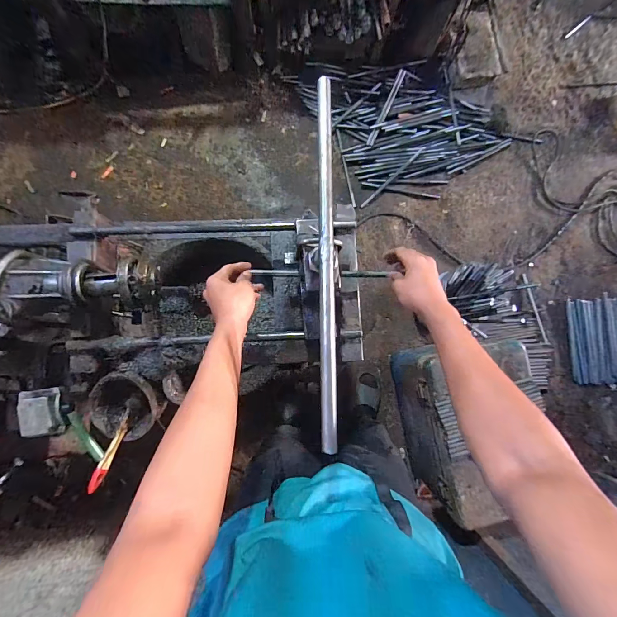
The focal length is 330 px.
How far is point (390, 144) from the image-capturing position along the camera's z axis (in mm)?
1391

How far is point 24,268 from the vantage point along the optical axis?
564mm

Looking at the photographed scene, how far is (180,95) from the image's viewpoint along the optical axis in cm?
134.3

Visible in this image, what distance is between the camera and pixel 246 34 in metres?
1.203

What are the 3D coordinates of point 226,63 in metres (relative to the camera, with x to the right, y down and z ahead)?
(-0.311, -0.936, 1.277)

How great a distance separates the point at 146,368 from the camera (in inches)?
24.12

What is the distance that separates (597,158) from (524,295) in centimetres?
70.5

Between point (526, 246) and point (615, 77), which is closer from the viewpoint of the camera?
point (526, 246)

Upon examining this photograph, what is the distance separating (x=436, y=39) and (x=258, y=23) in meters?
0.692

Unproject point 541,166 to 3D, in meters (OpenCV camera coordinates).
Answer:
(1.013, -0.619, 1.458)

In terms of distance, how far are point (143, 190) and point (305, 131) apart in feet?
2.275

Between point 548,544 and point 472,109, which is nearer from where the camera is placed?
point 548,544

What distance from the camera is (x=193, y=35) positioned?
124.8 centimetres

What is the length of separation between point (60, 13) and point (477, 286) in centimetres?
170.3

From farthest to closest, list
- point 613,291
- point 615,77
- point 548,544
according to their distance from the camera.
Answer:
point 615,77
point 613,291
point 548,544

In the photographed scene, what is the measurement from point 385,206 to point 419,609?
1.323 meters

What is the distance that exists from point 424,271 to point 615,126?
5.597ft

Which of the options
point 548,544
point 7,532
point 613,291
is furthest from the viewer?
point 613,291

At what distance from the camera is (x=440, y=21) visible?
127.5cm

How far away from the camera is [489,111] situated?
4.687 feet

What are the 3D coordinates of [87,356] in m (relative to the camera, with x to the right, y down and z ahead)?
(-0.397, 0.086, 0.602)

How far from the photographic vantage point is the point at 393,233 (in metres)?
1.380
